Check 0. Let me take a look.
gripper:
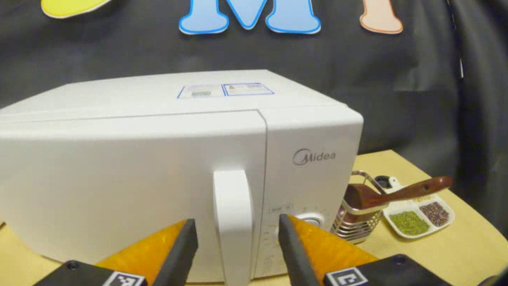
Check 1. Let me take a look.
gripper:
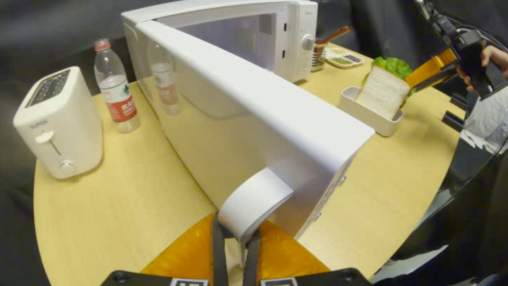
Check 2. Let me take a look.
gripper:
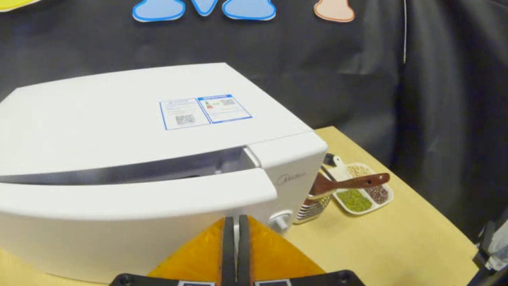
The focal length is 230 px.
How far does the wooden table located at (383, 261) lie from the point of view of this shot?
In this image, the depth of the wooden table located at (383, 261) is roughly 33.3 centimeters.
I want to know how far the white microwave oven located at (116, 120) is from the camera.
In this image, the depth of the white microwave oven located at (116, 120) is roughly 19.7 centimeters.
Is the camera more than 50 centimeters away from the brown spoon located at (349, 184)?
No
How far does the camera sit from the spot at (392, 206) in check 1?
The distance between the lens and the spot at (392, 206) in check 1 is 34.2 centimeters.
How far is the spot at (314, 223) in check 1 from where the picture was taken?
The distance between the lens and the spot at (314, 223) in check 1 is 33.3 centimeters.
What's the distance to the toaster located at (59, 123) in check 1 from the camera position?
The toaster located at (59, 123) in check 1 appears at a camera distance of 27.1 centimeters.
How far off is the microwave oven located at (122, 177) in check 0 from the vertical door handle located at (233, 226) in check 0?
The straight-line distance between the vertical door handle located at (233, 226) in check 0 and the microwave oven located at (122, 177) in check 0 is 8.5 centimeters.
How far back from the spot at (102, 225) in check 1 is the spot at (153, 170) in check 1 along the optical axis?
The distance from the camera to the spot at (153, 170) in check 1 exceeds that to the spot at (102, 225) in check 1 by 10.1 centimeters.
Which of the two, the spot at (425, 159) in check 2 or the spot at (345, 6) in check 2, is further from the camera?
From the camera's viewpoint, the farther of the spot at (425, 159) in check 2 and the spot at (345, 6) in check 2 is the spot at (425, 159) in check 2.
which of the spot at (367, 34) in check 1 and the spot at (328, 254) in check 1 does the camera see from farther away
Of the spot at (367, 34) in check 1 and the spot at (328, 254) in check 1, the one with the larger depth is the spot at (367, 34) in check 1.
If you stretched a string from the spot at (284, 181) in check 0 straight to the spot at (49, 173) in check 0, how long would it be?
The spot at (284, 181) in check 0 and the spot at (49, 173) in check 0 sit about 18.9 centimeters from each other.
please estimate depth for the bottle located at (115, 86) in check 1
In camera coordinates, the bottle located at (115, 86) in check 1 has a depth of 39.3 centimeters.
